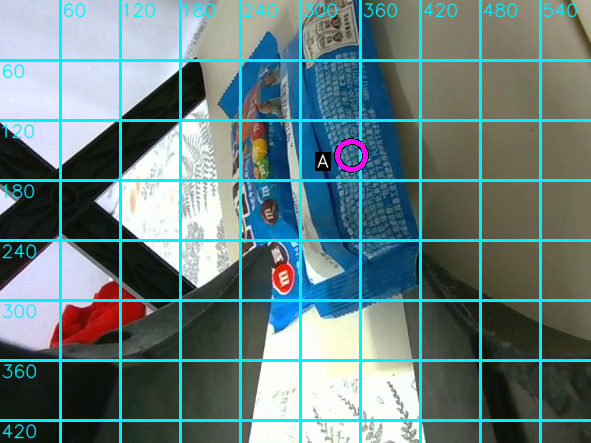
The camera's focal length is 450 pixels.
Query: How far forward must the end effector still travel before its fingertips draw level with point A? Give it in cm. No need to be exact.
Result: 2 cm
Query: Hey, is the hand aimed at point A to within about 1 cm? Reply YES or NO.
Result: NO
